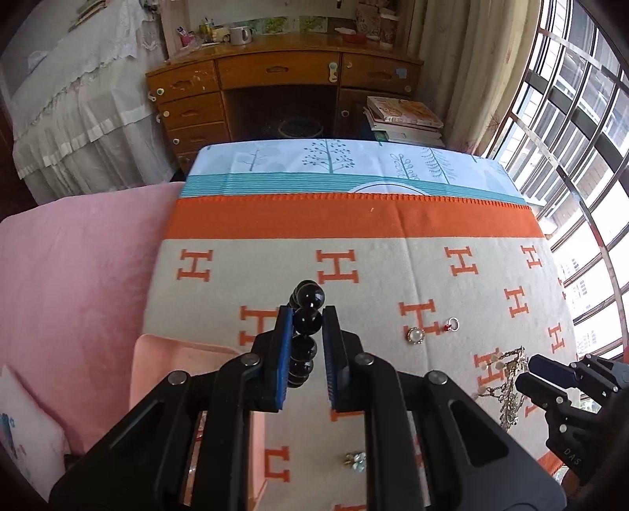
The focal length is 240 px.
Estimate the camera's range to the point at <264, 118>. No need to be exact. 1.15 m from the camera.
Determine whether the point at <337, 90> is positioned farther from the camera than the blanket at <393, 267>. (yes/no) yes
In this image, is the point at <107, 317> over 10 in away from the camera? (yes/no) yes
